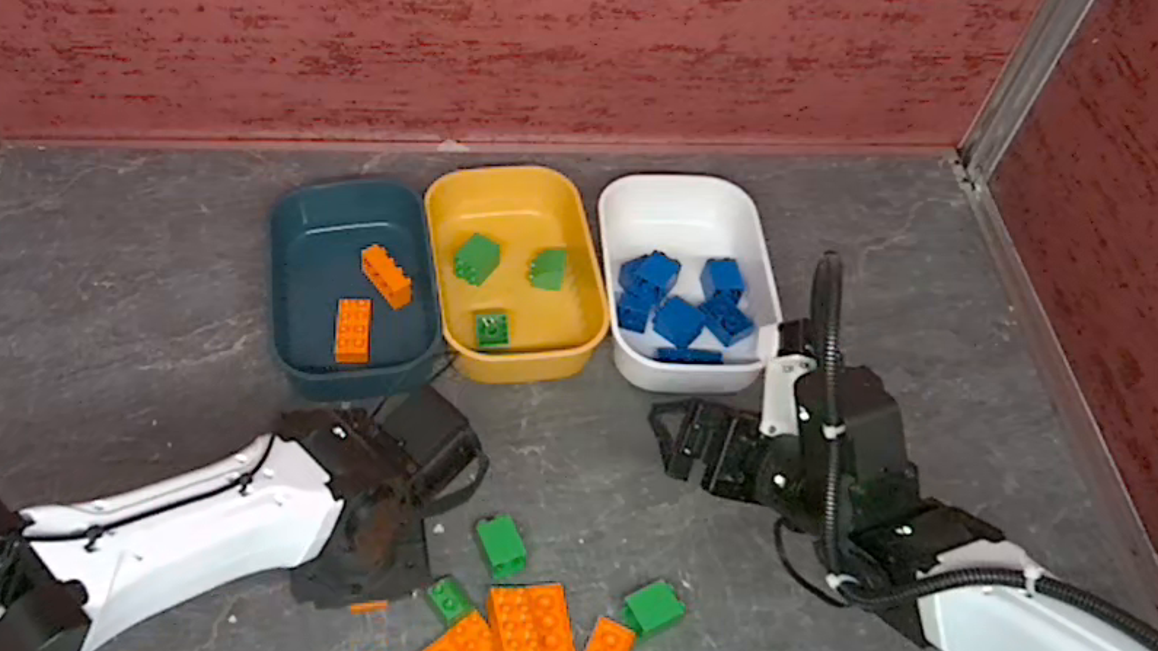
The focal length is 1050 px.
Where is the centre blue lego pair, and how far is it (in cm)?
(643, 283), 104.9 cm
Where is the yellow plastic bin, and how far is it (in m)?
(523, 296), 1.110 m
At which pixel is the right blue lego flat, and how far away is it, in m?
(635, 297), 1.066 m
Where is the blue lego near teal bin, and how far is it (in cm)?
(679, 322), 107.0 cm
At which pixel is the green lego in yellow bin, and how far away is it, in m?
(478, 258), 1.117 m
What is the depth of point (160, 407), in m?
1.03
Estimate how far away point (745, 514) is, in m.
0.95
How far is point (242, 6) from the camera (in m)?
1.11
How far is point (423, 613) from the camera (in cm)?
89.3
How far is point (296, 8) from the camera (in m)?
1.11
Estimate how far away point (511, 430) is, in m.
1.01
